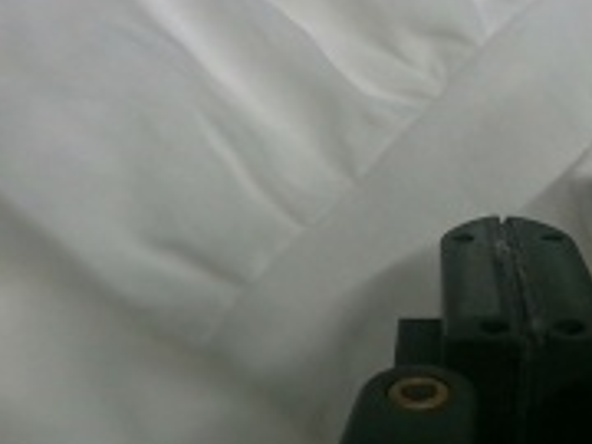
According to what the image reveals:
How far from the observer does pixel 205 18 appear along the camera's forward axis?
205 mm

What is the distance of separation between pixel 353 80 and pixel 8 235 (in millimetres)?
92

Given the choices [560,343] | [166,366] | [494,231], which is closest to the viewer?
[560,343]

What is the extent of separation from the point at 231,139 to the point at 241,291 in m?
0.04

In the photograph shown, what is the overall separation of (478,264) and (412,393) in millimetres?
27

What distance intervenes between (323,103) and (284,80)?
13mm

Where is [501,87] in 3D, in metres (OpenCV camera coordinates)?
(0.056, -0.037, 0.189)

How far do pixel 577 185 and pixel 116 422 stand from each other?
12.7 cm

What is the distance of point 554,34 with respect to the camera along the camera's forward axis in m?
0.20

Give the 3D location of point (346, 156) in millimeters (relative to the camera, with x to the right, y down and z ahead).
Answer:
(13, -17, 182)

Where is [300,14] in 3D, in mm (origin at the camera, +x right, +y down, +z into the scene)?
(2, -58, 206)

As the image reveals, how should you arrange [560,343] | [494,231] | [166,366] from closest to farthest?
[560,343] < [494,231] < [166,366]

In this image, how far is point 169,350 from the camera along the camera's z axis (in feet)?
0.55

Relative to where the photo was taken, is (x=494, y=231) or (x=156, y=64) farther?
(x=156, y=64)

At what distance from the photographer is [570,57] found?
0.639 feet

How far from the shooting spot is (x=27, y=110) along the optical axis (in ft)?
0.65

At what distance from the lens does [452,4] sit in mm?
203

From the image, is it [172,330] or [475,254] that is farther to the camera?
[172,330]

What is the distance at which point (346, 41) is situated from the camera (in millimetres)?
201

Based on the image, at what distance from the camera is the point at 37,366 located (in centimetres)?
16.5

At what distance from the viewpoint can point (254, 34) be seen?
7.88 inches

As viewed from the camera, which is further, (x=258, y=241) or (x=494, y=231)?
(x=258, y=241)

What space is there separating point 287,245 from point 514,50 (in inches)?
3.38
